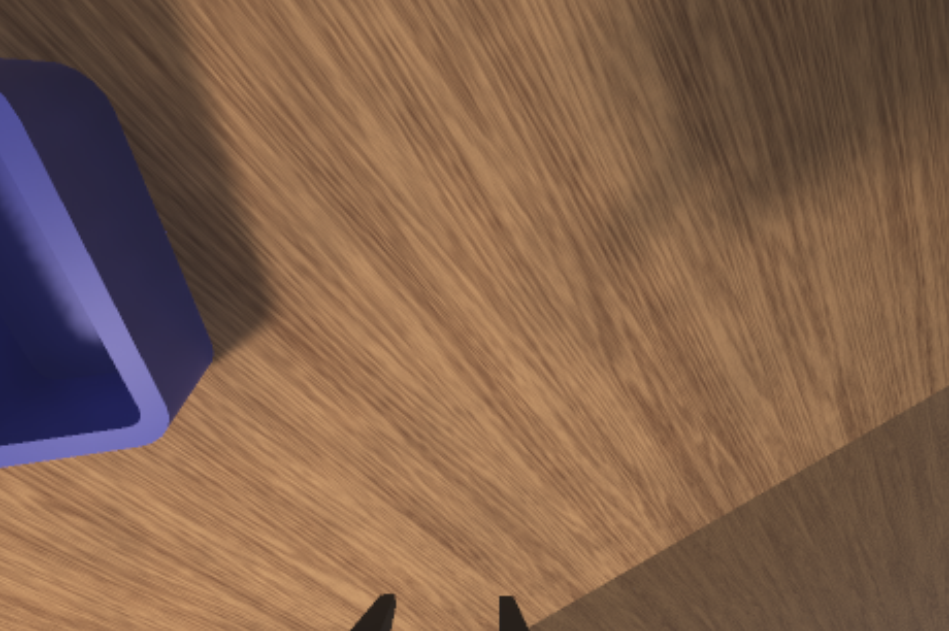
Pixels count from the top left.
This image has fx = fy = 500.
Q1. Left or right: where is pixel (760, 279) relative to the jaws?
A1. Right, as far as I can tell.

Q2. The gripper needs to line up with pixel (161, 458); what side-to-side move does that take, in inches?
A2. From here, 5.2 inches left.

Q3. Vertically, in the gripper's view, how far is pixel (760, 279) from the jaws' center line, in inches?
A3. Go 2.3 inches up.

